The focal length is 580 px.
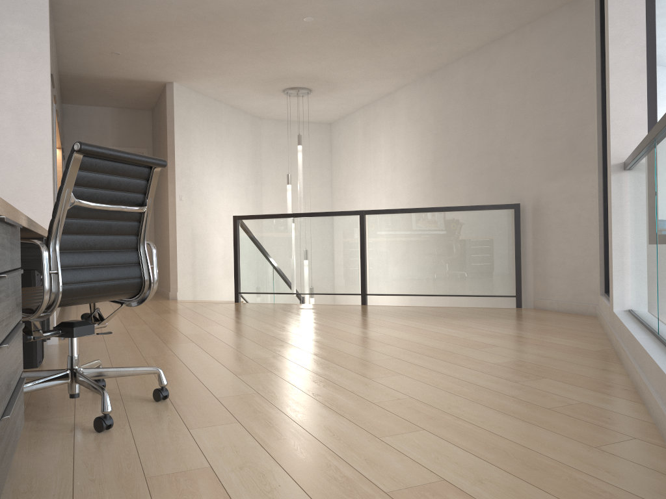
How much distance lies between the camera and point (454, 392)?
2.43m

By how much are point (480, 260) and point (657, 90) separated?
2.44 meters

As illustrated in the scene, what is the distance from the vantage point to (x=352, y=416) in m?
2.10

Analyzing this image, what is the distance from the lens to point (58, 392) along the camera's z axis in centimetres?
255

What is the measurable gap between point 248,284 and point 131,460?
4.91 meters

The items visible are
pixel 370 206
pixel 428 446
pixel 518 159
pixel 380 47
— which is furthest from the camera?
pixel 370 206

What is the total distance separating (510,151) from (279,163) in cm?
452

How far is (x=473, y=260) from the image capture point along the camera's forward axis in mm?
5682

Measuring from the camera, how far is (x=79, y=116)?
8164 millimetres

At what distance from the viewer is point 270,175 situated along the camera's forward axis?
9308mm

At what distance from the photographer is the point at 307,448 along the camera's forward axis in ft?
5.85

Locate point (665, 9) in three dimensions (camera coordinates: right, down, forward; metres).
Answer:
(2.03, -1.47, 3.52)

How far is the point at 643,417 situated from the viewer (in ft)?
6.66

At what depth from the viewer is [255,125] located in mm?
9094

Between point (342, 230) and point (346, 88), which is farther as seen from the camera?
point (346, 88)

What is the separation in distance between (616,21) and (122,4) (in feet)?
12.5

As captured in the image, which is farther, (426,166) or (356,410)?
(426,166)

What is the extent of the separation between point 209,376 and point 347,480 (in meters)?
1.44

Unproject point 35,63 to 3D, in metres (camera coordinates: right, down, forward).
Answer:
(-1.99, -1.25, 3.86)

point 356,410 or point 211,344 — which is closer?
point 356,410

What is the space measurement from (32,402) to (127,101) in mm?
6450

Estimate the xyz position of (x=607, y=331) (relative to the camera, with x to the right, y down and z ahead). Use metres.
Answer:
(1.80, 0.54, 3.79)

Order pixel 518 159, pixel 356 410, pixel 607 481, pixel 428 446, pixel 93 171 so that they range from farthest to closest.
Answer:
pixel 518 159
pixel 356 410
pixel 93 171
pixel 428 446
pixel 607 481
